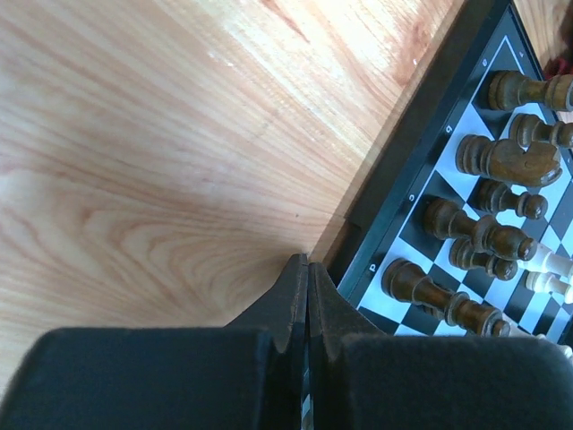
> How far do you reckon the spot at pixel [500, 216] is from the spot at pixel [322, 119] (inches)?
4.8
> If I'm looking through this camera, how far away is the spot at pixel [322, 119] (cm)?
13.9
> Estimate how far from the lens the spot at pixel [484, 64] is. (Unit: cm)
16.3
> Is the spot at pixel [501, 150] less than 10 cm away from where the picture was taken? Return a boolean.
False
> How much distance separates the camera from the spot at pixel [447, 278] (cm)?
18.8
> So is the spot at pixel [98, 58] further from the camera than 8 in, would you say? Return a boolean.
False
